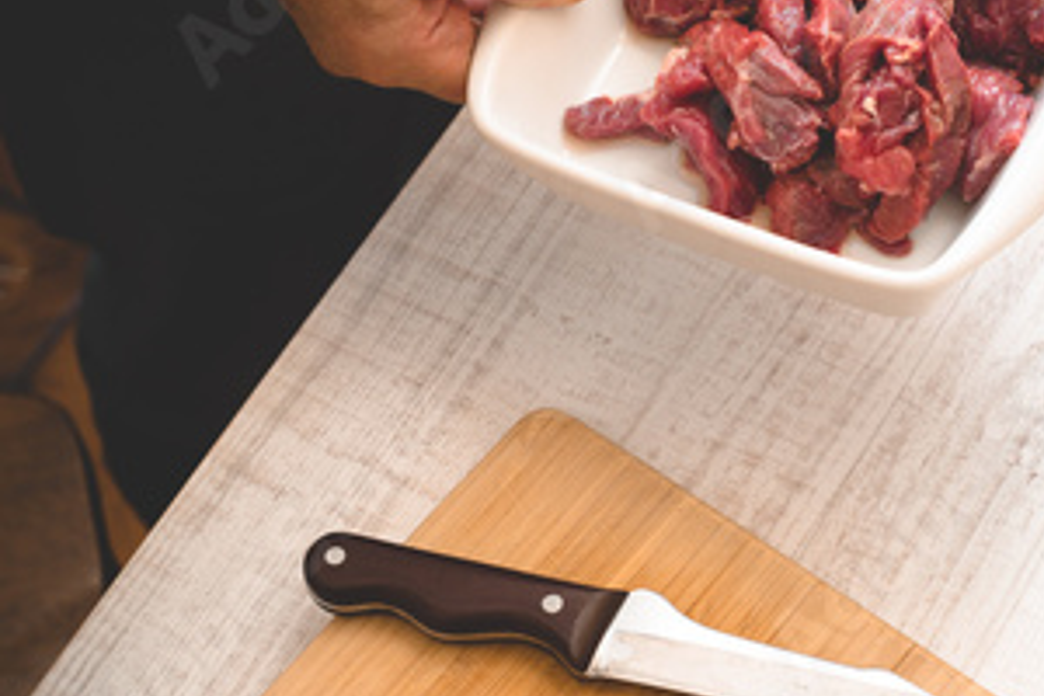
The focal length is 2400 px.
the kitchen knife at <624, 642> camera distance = 0.770 m.
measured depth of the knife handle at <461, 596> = 0.777 m.
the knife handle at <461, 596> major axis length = 0.101 m.
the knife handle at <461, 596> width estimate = 0.025 m.
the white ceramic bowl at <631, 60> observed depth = 0.876 m.
